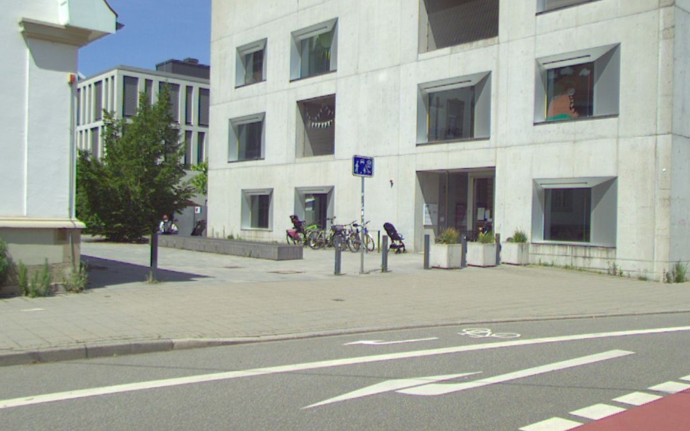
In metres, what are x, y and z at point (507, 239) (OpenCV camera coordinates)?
(4.89, 0.69, 20.78)

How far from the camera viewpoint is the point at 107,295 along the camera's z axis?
11.2 metres

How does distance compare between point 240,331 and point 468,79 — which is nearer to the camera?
point 240,331

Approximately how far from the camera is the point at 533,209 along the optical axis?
21.3 m

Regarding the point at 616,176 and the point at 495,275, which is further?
the point at 616,176

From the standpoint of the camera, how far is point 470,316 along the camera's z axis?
36.6 ft

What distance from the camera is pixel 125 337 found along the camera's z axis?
8.12 meters

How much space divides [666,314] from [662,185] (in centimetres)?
695

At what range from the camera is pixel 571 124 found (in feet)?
67.0

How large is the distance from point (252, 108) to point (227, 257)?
12923mm

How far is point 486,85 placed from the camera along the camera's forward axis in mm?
22963

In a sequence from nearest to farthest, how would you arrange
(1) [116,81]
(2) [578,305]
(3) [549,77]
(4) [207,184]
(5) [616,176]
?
1. (2) [578,305]
2. (5) [616,176]
3. (3) [549,77]
4. (4) [207,184]
5. (1) [116,81]

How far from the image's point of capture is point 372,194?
26680mm

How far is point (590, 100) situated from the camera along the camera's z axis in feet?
80.8

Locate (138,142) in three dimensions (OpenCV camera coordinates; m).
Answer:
(-8.36, -2.82, 27.65)

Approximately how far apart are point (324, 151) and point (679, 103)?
652 inches

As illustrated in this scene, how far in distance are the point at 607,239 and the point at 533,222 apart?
233 cm

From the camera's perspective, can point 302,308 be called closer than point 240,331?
No

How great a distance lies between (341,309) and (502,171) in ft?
41.0

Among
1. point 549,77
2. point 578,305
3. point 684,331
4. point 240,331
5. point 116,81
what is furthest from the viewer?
point 116,81

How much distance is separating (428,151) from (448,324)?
14611mm

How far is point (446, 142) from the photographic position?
24.0 m

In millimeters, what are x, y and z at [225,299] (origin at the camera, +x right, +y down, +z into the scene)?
(-1975, 1354, 11367)
